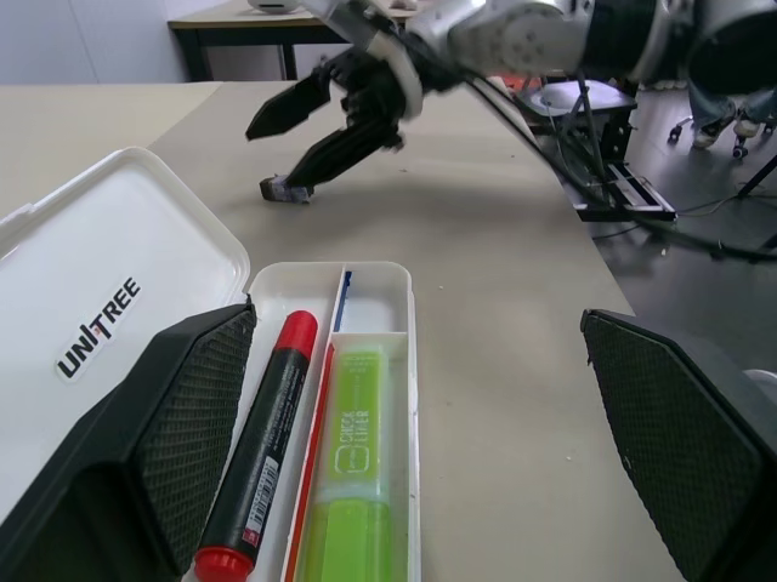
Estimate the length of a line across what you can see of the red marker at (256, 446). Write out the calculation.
True span ≈ 1.7 cm
Edge pixels: (239, 441), (283, 456)
Span in pixels = √((283 − 239)² + (456 − 441)²) = 46 px
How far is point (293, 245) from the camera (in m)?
0.309
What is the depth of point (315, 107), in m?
0.358
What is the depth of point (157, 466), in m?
0.061
